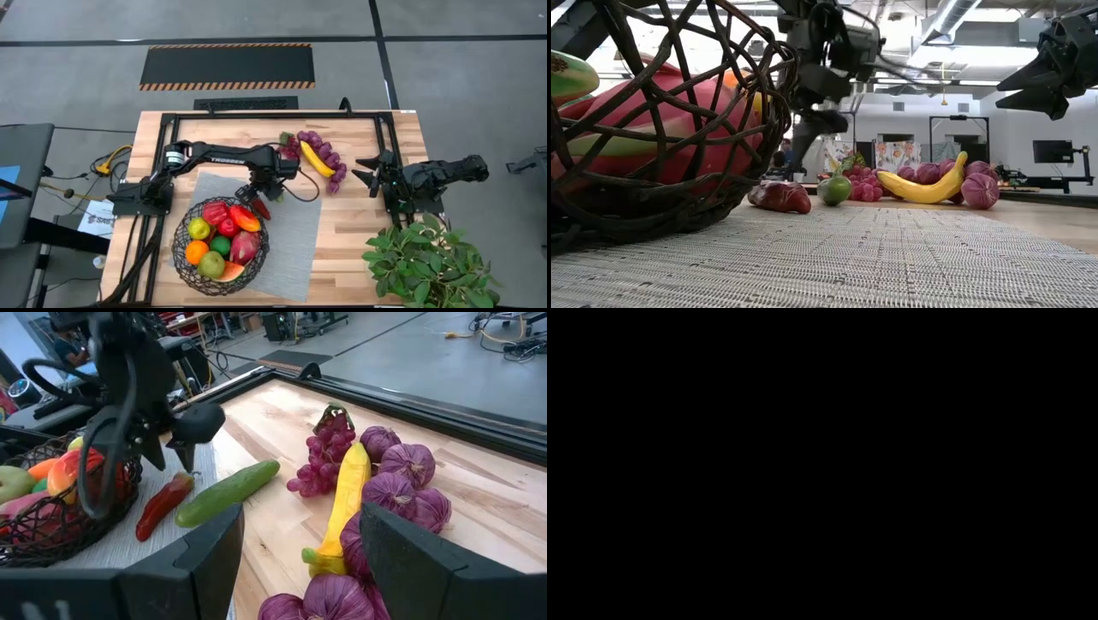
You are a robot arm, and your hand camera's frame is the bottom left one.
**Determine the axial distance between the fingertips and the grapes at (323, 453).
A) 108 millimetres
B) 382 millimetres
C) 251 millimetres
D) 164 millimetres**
C)

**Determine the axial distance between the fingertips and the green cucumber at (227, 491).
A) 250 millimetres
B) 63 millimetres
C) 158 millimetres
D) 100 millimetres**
A)

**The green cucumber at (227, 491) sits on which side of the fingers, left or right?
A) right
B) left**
B)

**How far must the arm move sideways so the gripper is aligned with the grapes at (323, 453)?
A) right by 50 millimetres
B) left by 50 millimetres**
A)

